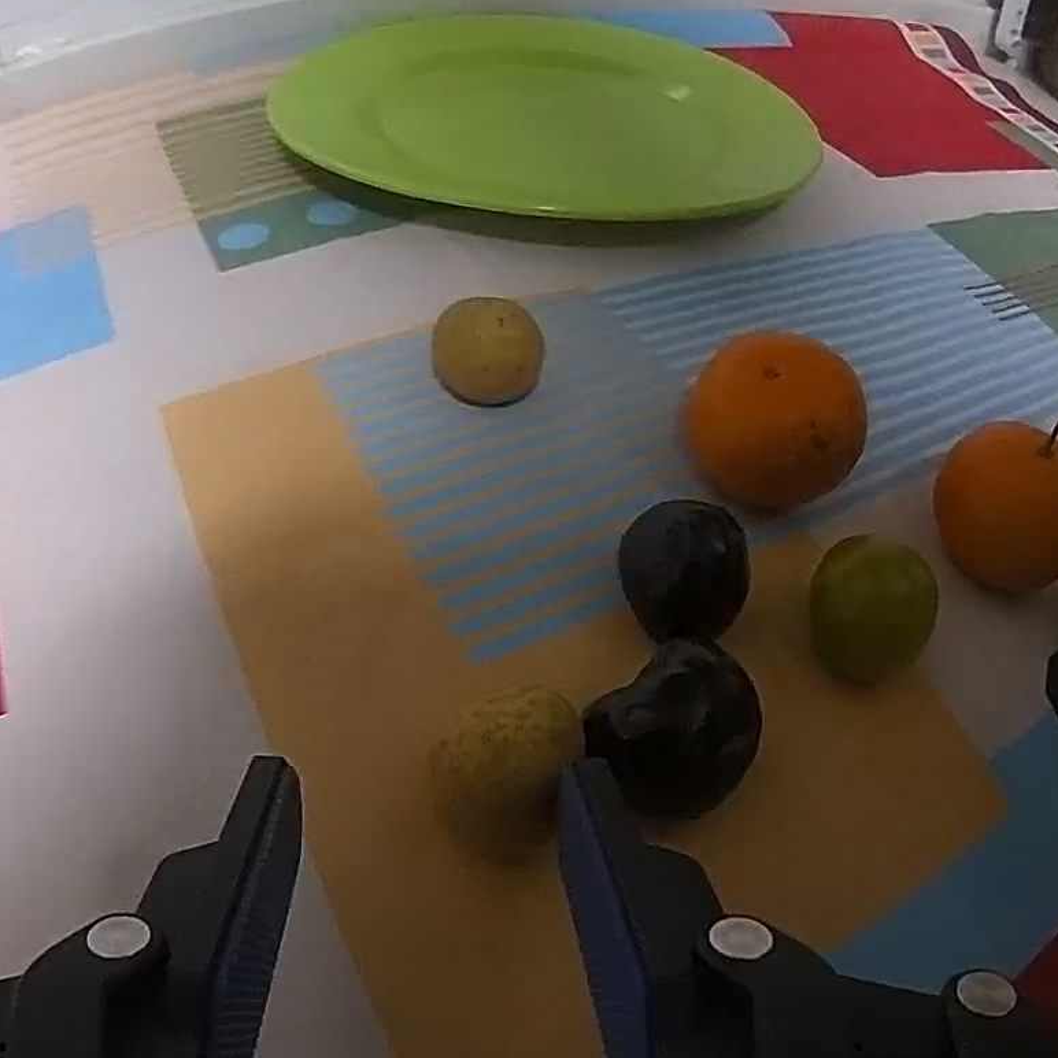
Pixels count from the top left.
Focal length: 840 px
Question: Taking the yellowish fruit at x=487, y=344 as the reference point, is the large orange at x=776, y=420 to the right or to the left in the picture?
A: left B: right
Answer: B

Question: Using the large orange at x=776, y=420 as the anchor, say whether the green plate at x=540, y=115 is right or left of it in the image.
A: left B: right
Answer: A

Question: To reach where the yellowish fruit at x=487, y=344 sits, must the green plate at x=540, y=115 move closer to the camera or farther from the camera?
A: farther B: closer
Answer: B

Question: What vertical direction in the picture is the green plate at x=540, y=115 from the yellowish fruit at x=487, y=344, up or down?
A: down B: up
Answer: B

Question: Destination is the large orange at x=776, y=420. Moving the green plate at x=540, y=115 there: closer to the camera or farther from the camera?
A: farther B: closer
Answer: B

Question: Does the yellowish fruit at x=487, y=344 exceed the width that fits between gripper fingers opened to 0.06 meters?
A: Yes B: No
Answer: B

Question: On screen, is the green plate at x=540, y=115 positioned down or up compared with the large orange at x=776, y=420?
A: up B: down
Answer: A

